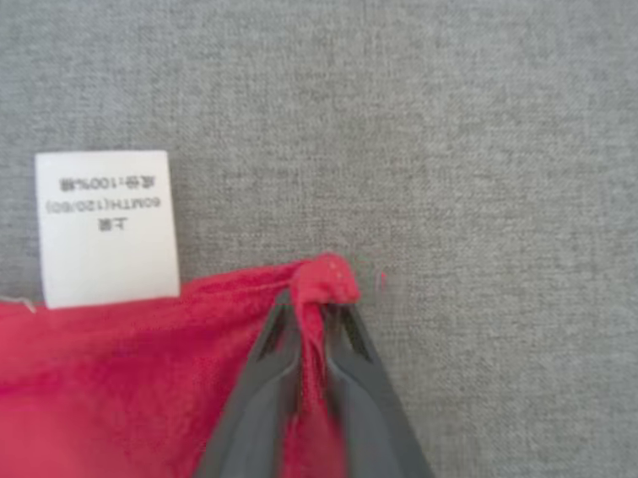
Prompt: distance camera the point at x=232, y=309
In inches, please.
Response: 3.9 inches

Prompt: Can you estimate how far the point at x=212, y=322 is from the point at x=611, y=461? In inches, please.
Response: 4.0 inches

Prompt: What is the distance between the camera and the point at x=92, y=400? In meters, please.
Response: 0.095 meters

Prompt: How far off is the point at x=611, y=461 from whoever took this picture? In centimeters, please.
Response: 8.9 centimeters

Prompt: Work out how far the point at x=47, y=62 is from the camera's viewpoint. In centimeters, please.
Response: 10.7 centimeters

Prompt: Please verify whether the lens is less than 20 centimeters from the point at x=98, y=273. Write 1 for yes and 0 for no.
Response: 1

